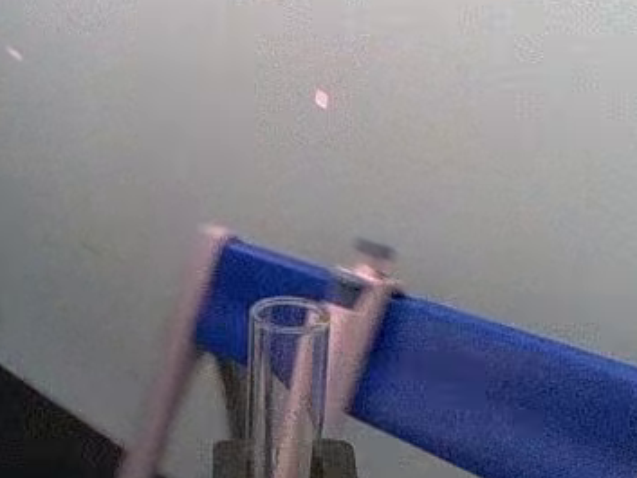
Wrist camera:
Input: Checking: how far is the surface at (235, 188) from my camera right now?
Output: It's about 22.9 in away.
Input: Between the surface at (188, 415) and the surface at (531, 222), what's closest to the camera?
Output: The surface at (531, 222) is closer.
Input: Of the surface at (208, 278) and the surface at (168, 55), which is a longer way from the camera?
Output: Farther: the surface at (168, 55)
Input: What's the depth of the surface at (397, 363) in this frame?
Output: Maybe 14.3 in.
